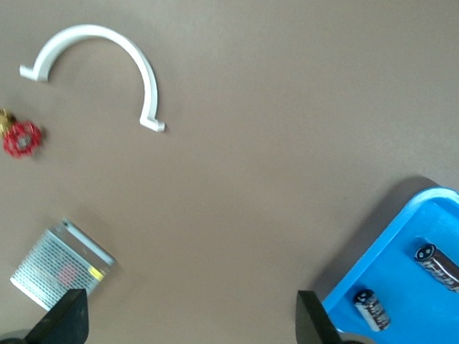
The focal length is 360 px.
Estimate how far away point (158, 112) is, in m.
0.465
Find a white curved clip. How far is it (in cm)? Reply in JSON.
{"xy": [76, 34], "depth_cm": 43.9}
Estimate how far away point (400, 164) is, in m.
0.436
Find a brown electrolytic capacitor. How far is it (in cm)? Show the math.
Pixel: (429, 256)
Opposite edges: (435, 277), (450, 259)
Span in pixels = √((450 - 435)² + (277 - 259)²) = 23 px
Actual span ≈ 2.9 cm
Depth = focal length · actual span / span in pixels = 360 · 2.9 / 23 = 45.4 cm
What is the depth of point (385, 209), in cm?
45.2
